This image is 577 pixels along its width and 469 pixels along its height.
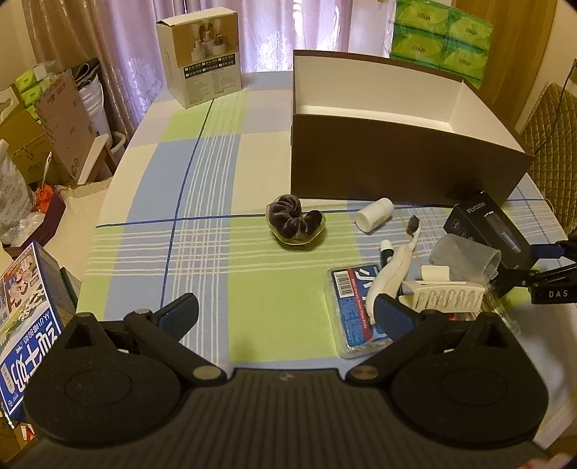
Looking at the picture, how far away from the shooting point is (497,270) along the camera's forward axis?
0.239 m

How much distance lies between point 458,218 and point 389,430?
1.044ft

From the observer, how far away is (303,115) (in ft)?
0.796

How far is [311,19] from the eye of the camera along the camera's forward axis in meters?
1.066

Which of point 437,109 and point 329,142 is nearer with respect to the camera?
point 329,142

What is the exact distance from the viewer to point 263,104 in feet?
1.588

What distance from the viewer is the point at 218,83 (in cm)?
47.9

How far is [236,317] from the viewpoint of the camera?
0.821 ft

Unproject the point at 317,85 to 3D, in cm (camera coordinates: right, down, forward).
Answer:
(5.6, -26.5, 43.9)

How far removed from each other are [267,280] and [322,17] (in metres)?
1.397

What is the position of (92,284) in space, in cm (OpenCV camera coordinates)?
(-23.6, 6.5, 26.1)

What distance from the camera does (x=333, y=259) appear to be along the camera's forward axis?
29.2 centimetres

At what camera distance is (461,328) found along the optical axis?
77 millimetres

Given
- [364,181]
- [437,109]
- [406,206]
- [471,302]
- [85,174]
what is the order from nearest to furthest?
1. [471,302]
2. [364,181]
3. [406,206]
4. [437,109]
5. [85,174]

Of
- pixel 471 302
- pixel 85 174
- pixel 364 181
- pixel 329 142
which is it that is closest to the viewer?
pixel 471 302

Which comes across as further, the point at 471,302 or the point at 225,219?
the point at 225,219

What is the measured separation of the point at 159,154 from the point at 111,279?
22.3cm

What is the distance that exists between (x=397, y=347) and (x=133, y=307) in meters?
0.272

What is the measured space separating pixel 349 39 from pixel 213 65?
1092 mm

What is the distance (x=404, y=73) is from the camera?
0.399m

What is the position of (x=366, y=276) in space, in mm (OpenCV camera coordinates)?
(76, 44, 244)

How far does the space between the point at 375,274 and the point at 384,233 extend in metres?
0.085

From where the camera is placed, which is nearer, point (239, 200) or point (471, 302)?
point (471, 302)
